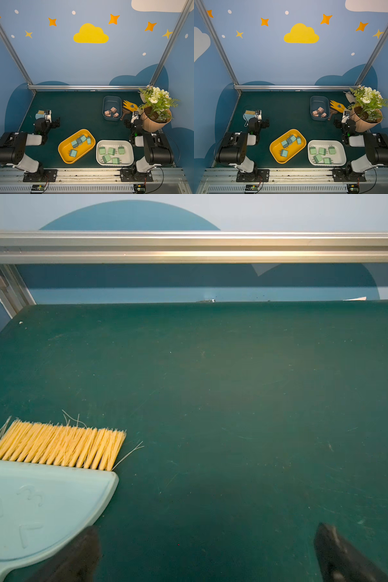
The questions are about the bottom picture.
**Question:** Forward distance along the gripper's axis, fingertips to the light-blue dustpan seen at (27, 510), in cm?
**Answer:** 4 centimetres

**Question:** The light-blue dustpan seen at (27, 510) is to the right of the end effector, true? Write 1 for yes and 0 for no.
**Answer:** 0

